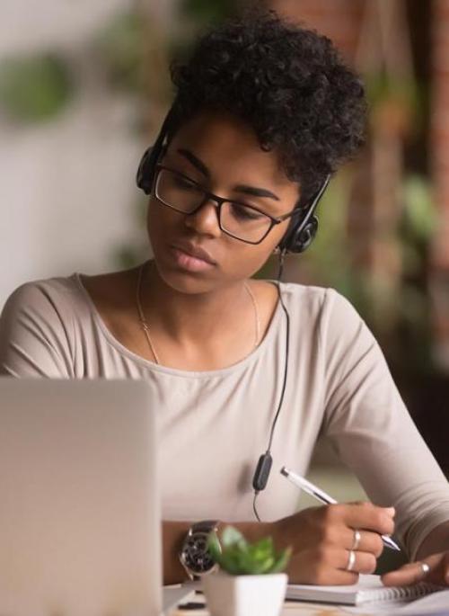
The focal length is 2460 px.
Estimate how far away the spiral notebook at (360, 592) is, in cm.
222.3
